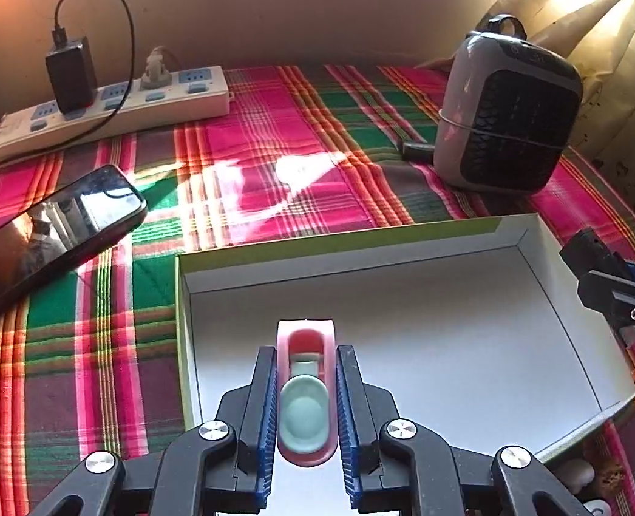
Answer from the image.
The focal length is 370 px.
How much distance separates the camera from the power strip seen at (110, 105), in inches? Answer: 11.3 in
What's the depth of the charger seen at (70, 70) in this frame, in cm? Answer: 25.6 cm
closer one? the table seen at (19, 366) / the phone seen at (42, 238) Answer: the table
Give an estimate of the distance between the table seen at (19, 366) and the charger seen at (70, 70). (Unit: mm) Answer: 260 mm
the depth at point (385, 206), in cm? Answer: 27.3 cm
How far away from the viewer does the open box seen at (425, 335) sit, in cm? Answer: 20.5 cm
